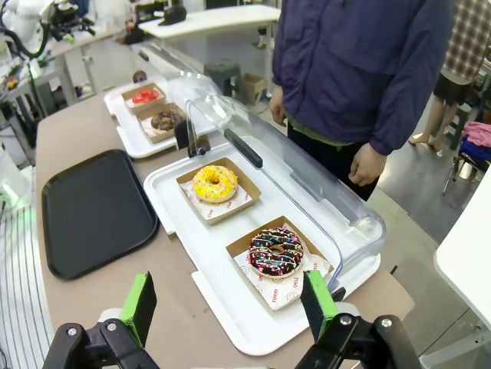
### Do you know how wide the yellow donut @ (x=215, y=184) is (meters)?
0.091 m.

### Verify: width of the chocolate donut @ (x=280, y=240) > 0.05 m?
Yes.

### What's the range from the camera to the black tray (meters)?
0.564 m.

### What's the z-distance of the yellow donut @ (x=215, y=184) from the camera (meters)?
0.581 m.

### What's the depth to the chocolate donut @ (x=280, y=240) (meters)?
0.467 m.

